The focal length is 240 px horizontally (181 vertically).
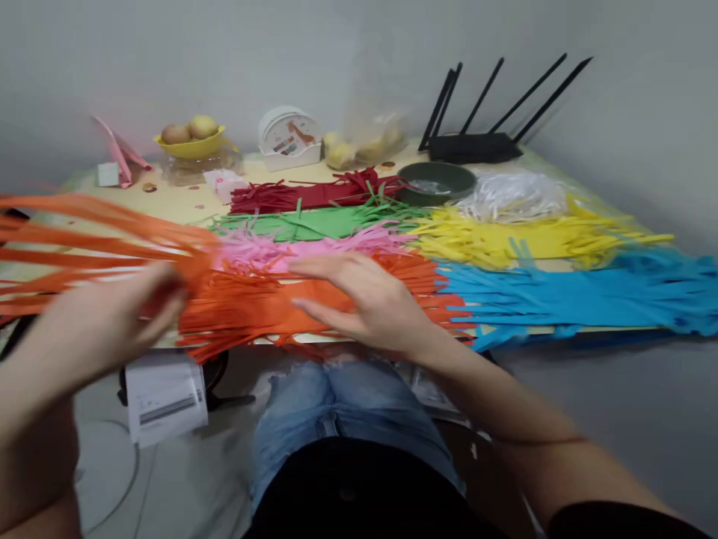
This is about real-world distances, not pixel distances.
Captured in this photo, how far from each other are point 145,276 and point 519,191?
63.3 cm

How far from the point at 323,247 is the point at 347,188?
0.265 metres

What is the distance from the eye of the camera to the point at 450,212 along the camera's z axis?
55.8 centimetres

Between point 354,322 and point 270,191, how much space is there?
55.2cm

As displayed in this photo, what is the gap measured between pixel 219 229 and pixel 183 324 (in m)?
0.291

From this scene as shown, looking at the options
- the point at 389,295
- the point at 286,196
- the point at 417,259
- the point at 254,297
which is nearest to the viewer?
the point at 389,295

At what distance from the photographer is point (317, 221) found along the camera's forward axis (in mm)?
552

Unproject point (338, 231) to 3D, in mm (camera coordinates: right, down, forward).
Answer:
(-45, -109, 529)

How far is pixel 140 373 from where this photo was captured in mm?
503

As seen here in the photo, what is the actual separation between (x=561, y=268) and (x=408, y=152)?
554mm

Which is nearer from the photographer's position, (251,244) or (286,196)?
(251,244)

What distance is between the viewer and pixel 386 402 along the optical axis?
480 millimetres

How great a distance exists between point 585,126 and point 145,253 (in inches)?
46.82

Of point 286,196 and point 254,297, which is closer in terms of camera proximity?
point 254,297

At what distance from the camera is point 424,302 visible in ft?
1.505

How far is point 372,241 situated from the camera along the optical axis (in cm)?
49.0

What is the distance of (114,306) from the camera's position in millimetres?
108

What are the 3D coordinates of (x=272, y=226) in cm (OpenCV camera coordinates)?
(-18.8, -13.1, 50.5)

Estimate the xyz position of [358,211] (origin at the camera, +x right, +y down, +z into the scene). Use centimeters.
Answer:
(-0.5, -17.8, 58.1)

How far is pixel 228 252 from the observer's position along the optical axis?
0.418 metres

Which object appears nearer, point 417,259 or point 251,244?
point 251,244

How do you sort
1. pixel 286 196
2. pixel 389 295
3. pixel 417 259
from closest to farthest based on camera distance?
pixel 389 295 → pixel 417 259 → pixel 286 196

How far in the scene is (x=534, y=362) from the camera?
106.3 cm
